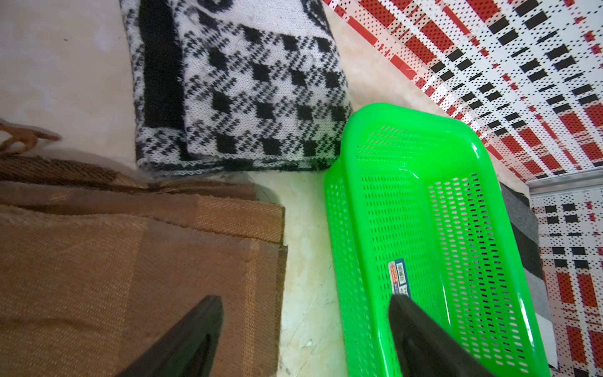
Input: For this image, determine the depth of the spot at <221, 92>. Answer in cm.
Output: About 19.5cm.
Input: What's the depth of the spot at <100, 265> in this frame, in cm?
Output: About 14.5cm.
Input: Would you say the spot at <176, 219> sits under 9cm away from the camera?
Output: No.
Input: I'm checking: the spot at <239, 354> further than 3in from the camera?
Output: Yes.
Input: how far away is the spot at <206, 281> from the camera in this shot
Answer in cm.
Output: About 17.0cm.
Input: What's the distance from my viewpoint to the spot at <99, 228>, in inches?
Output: About 5.8in.
